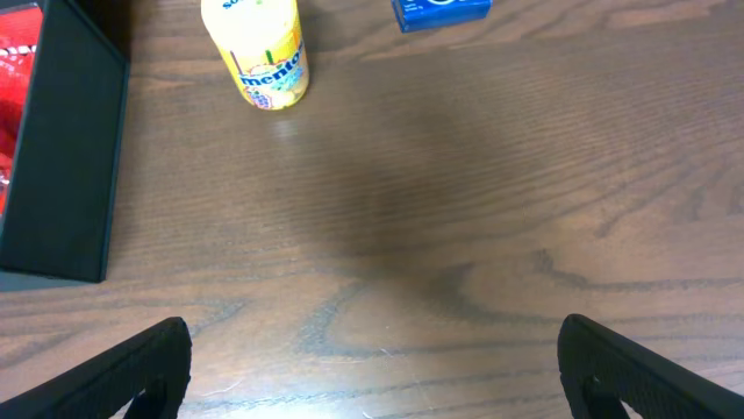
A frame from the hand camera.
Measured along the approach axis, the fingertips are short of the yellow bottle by 169mm.
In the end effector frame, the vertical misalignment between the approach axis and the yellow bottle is 75mm up.
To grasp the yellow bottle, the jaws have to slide left.
